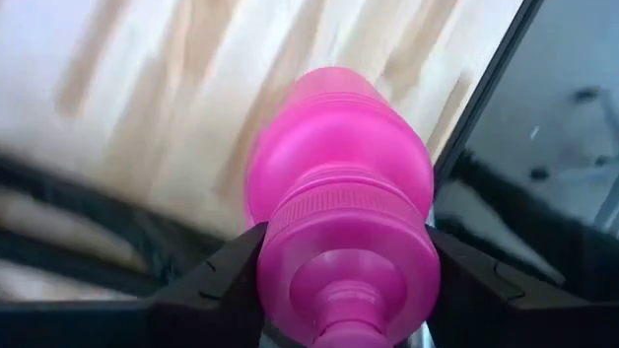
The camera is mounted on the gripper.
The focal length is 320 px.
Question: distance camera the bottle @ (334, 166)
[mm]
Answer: 99 millimeters.

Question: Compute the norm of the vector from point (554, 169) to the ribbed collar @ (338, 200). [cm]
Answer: 39.0 centimeters.

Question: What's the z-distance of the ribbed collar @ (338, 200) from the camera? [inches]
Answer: 3.1 inches.

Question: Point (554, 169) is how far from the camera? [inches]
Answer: 14.1 inches.

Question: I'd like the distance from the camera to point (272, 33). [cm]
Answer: 26.4 centimeters.

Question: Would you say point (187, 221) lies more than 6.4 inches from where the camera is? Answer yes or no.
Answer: Yes.

